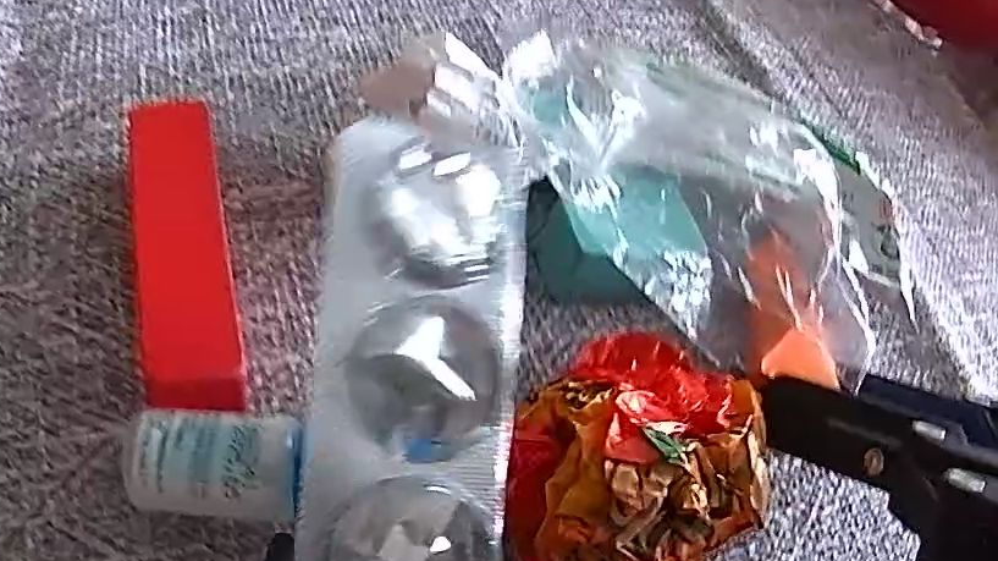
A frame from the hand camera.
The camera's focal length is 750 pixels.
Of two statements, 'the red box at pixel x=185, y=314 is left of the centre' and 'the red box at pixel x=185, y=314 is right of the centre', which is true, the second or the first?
the first

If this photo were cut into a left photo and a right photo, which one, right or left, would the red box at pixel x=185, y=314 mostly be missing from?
right

